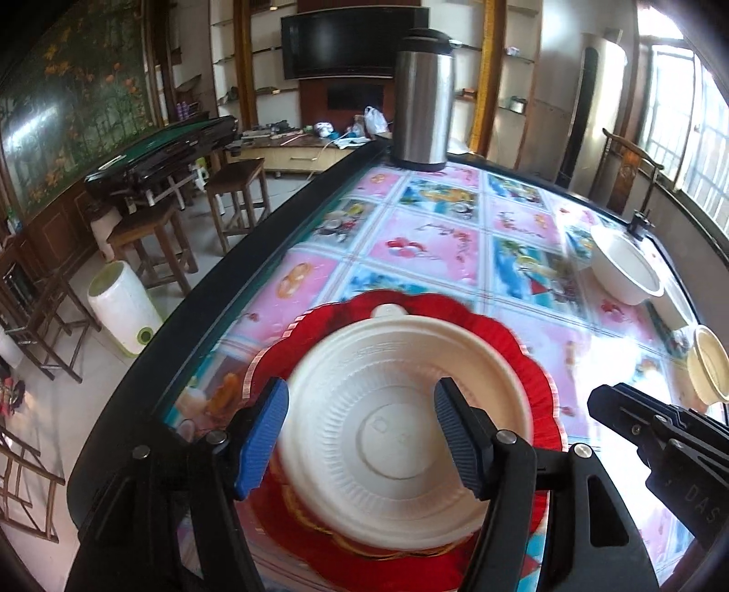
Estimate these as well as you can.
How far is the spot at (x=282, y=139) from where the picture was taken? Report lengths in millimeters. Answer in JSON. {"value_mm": 2120}
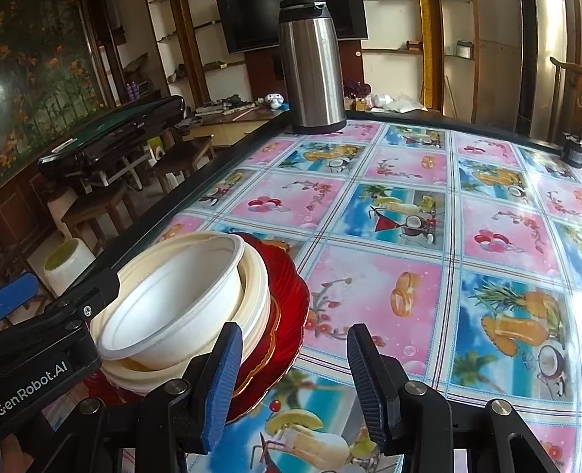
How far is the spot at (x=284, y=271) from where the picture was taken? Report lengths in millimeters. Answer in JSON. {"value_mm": 239}
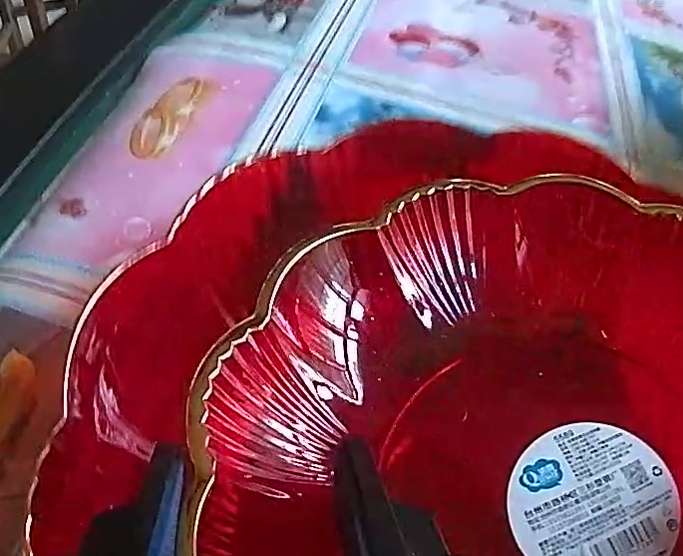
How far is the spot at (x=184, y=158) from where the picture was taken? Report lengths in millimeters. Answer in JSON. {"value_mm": 219}
